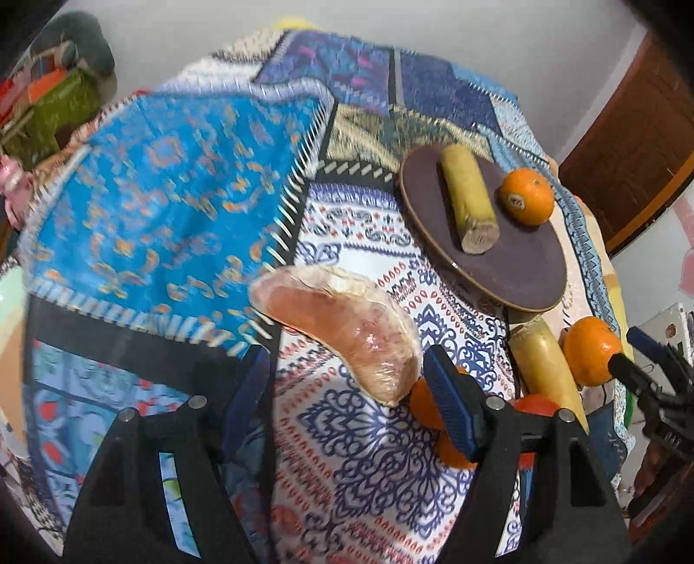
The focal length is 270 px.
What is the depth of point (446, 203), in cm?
21.2
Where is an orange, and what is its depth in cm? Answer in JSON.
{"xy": [527, 195], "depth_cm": 20.5}
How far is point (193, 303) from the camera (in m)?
0.120
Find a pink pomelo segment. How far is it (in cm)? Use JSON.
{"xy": [343, 322], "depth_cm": 14.2}
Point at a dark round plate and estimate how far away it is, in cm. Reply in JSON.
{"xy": [519, 268], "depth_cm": 20.4}
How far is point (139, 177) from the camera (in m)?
0.136
